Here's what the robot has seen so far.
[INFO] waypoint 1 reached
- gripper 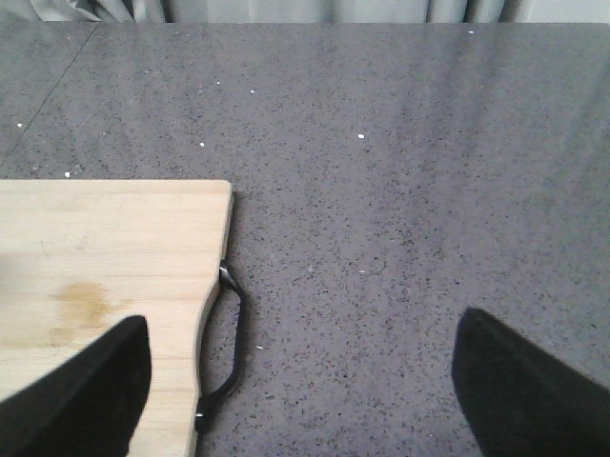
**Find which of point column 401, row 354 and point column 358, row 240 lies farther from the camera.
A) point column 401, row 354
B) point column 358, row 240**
B

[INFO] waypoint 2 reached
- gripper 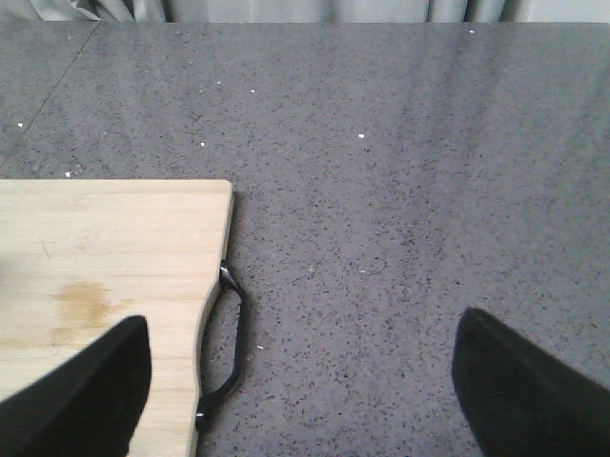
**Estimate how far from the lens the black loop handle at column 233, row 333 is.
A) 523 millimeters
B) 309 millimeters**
B

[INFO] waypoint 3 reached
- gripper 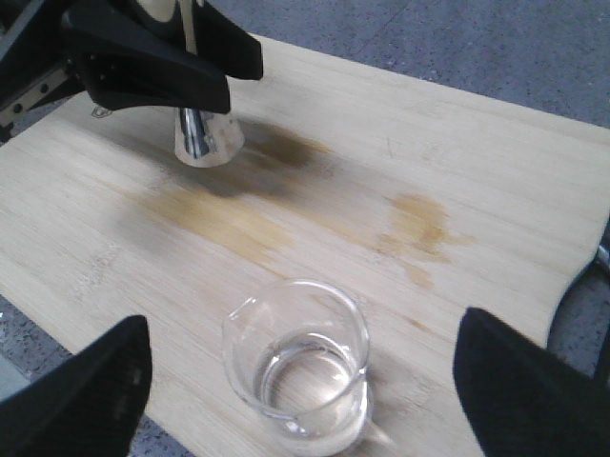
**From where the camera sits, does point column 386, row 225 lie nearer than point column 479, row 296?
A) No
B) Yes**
A

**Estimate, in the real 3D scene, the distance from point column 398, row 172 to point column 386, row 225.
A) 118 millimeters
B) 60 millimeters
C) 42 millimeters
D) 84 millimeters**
C

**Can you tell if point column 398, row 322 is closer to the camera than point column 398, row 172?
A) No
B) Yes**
B

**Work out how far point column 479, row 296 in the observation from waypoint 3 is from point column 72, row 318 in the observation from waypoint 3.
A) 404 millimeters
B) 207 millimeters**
B

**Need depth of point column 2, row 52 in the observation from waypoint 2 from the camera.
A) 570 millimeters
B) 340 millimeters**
A

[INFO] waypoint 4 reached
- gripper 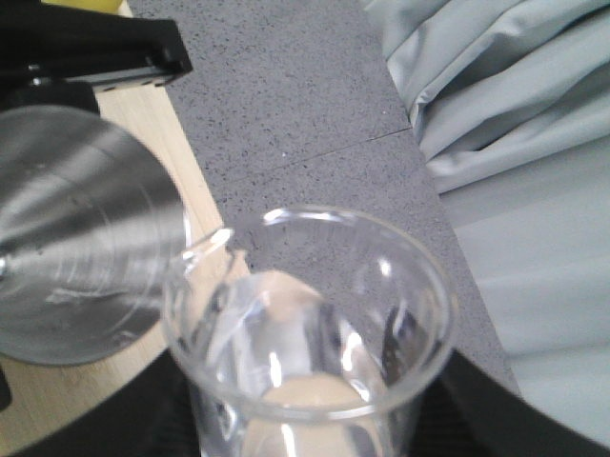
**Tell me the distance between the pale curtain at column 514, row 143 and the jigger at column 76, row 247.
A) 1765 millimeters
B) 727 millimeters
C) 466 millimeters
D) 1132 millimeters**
C

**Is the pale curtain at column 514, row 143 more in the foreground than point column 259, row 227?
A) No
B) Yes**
A

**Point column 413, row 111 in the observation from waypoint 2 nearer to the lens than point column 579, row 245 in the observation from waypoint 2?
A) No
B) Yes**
A

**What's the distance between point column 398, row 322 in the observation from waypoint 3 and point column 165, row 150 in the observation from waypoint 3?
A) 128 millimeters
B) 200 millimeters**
B

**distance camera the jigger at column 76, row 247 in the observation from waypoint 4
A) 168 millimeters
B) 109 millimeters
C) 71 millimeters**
B

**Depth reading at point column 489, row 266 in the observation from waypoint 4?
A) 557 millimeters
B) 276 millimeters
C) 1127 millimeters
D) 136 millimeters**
A

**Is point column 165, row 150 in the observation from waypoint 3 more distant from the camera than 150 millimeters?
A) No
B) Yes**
B

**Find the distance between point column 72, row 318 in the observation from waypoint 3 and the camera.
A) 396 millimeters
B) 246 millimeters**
B

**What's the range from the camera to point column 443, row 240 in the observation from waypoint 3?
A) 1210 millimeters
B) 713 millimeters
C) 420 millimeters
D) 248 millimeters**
D

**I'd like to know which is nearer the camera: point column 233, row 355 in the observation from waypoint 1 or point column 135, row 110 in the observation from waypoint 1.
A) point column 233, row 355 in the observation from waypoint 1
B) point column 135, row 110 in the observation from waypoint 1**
A

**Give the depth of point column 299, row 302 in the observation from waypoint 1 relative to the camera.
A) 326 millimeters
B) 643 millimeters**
A

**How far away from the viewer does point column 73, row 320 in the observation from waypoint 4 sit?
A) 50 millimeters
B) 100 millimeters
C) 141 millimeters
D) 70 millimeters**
B

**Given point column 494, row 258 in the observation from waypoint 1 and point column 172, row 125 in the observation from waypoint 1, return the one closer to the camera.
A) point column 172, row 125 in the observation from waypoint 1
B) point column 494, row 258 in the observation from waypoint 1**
B

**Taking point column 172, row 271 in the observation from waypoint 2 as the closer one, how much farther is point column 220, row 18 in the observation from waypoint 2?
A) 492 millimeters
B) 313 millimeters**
B

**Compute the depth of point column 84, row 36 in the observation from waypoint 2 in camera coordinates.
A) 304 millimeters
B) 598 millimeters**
B

